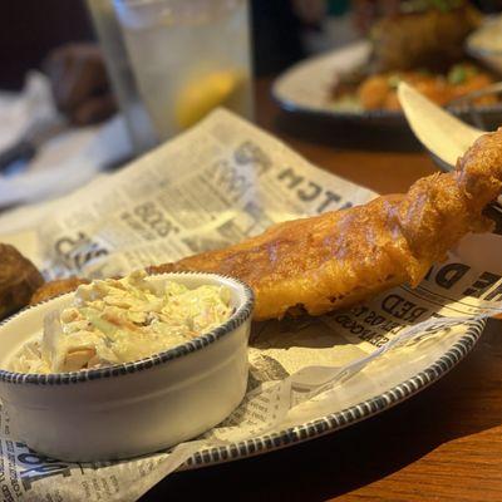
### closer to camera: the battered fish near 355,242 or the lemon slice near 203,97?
The battered fish is nearer.

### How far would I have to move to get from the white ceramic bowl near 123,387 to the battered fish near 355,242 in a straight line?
My estimate is 14.0 cm.

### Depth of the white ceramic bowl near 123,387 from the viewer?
Estimated at 49.4 cm.

